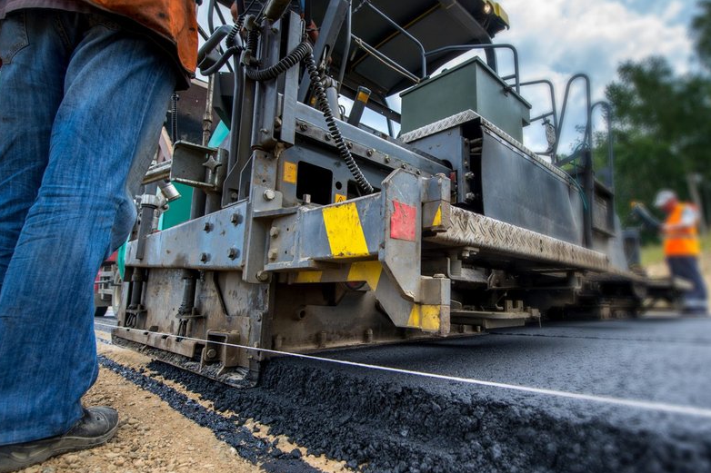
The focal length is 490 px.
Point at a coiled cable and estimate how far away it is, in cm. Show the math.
Pixel: (321, 104)
Edge pixels: (285, 57), (372, 192)
Span in pixels = sqrt((372 - 285)^2 + (192 - 57)^2) = 161 px
True span: about 71.8 cm
Depth = focal length * true span / span in pixels = 490 * 71.8 / 161 = 218.5 cm
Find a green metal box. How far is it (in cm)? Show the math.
Pixel: (464, 98)
Edge pixels: (401, 96), (528, 103)
Span in pixels = sqrt((528 - 401)^2 + (103 - 96)^2) = 127 px
True span: about 82.3 cm
Depth = focal length * true span / span in pixels = 490 * 82.3 / 127 = 317.5 cm
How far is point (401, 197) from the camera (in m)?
1.606
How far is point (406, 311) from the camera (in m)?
1.608
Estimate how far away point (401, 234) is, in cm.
158.3
